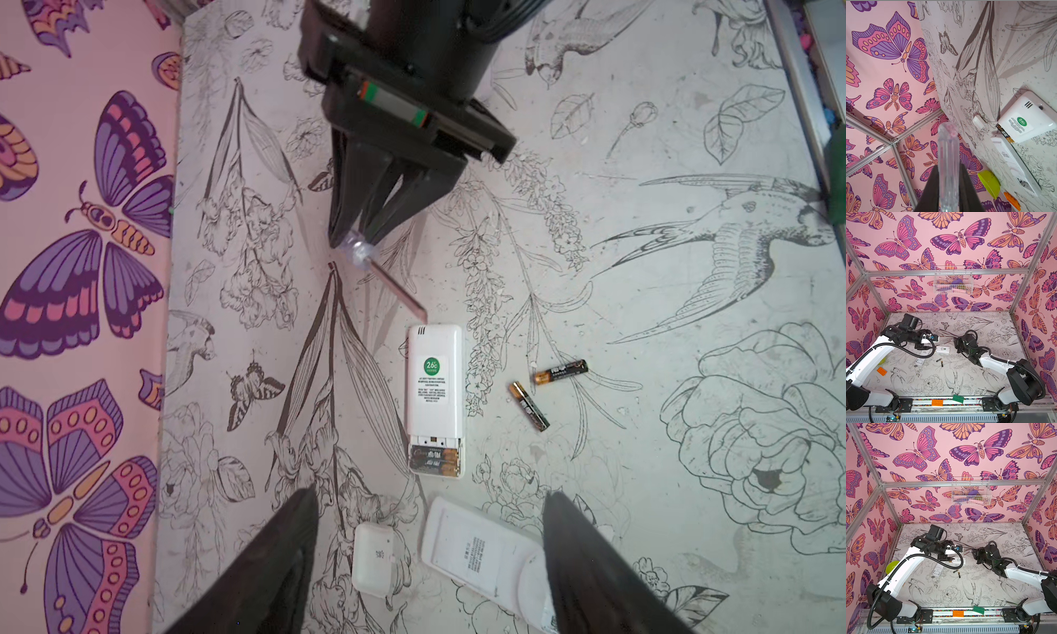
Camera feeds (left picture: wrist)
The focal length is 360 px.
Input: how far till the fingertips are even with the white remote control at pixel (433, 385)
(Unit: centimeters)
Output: About 20.2 cm.
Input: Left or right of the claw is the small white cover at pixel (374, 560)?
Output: I'd say left.
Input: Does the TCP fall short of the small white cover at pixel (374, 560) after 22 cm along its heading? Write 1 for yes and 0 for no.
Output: 0
